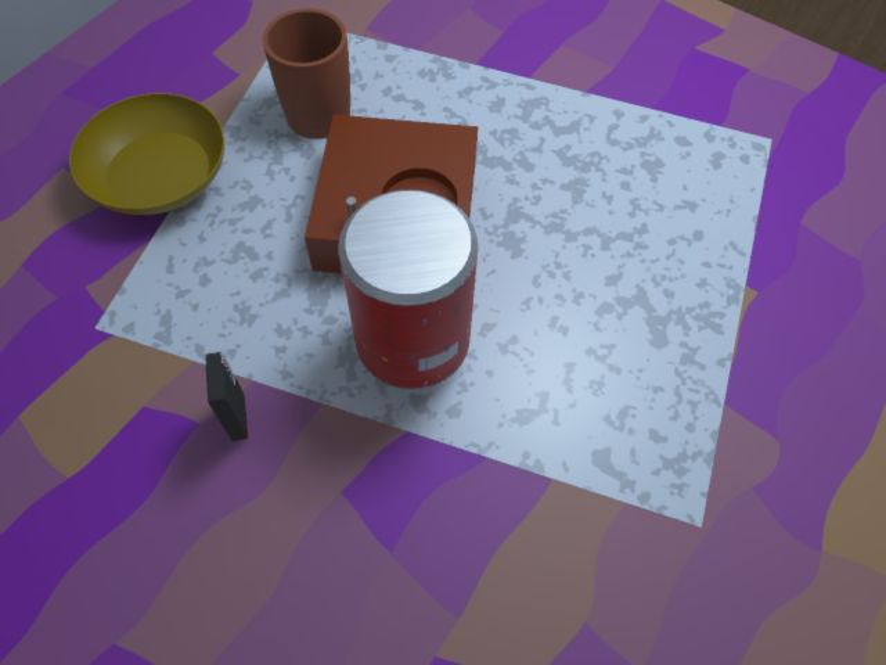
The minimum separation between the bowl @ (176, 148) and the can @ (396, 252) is 139mm.
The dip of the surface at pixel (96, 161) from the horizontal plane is 46 deg.
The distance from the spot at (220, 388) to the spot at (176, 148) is 235mm.
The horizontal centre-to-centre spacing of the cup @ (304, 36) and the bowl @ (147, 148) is 126mm.
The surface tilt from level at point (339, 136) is 0 deg.
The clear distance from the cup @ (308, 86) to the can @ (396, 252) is 144mm.
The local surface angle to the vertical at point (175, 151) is 90 deg.
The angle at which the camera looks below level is 61 deg.
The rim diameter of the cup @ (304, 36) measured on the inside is 51mm.
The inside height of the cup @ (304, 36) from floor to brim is 68mm.
